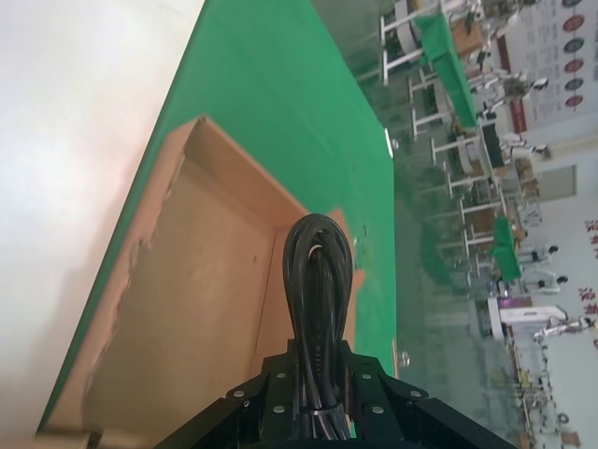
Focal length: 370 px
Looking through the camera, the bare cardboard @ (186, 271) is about 320 mm away.
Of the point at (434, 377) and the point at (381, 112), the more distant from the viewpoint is the point at (381, 112).
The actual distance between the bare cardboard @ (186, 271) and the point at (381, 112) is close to 4119 mm.
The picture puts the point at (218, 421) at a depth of 96 mm.
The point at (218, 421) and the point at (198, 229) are 263 mm apart.
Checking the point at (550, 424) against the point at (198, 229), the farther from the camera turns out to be the point at (550, 424).
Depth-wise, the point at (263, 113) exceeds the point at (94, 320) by 242 mm.
